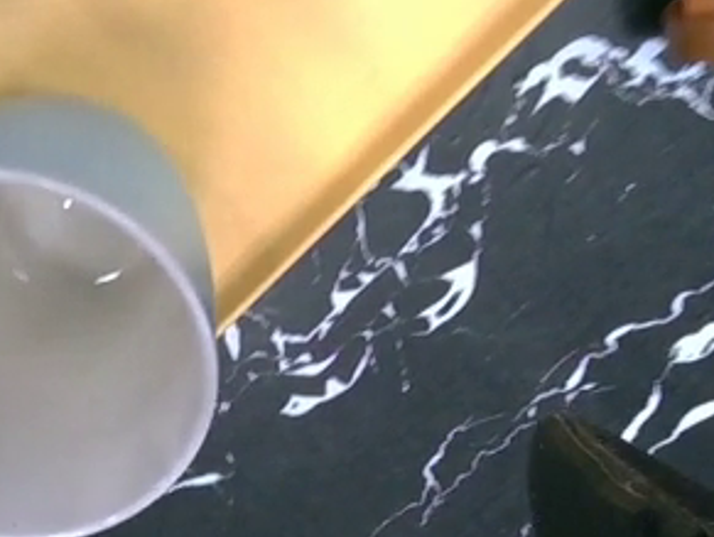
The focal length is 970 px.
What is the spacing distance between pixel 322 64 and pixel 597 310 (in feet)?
0.396

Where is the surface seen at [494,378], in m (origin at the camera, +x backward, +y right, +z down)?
(-0.320, 0.045, 0.037)

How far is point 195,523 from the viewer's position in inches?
12.89

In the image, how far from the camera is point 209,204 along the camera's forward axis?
27.9cm

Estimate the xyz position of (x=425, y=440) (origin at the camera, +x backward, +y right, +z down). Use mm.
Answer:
(-327, 23, 58)

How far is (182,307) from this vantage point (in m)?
0.207

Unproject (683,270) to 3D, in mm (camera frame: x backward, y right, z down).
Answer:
(-314, 104, 1)

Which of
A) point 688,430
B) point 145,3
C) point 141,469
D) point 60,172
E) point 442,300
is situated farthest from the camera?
point 688,430

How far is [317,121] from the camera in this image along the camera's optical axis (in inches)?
10.77

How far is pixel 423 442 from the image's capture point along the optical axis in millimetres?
327

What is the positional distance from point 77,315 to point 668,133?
0.588ft

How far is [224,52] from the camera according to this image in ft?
0.861

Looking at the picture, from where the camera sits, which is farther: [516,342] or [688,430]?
[688,430]

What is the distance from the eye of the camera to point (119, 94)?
0.862 feet

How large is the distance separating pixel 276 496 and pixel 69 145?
17.1 centimetres

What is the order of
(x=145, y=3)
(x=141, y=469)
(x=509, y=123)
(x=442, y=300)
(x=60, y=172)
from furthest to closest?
1. (x=442, y=300)
2. (x=509, y=123)
3. (x=145, y=3)
4. (x=141, y=469)
5. (x=60, y=172)

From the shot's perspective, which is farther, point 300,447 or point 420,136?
point 300,447

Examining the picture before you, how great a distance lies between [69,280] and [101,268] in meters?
0.010

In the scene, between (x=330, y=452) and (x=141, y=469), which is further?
(x=330, y=452)

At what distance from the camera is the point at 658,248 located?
1.014 ft

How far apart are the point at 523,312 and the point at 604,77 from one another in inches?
3.01

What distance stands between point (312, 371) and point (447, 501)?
0.073m

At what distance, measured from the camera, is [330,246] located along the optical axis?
0.961ft
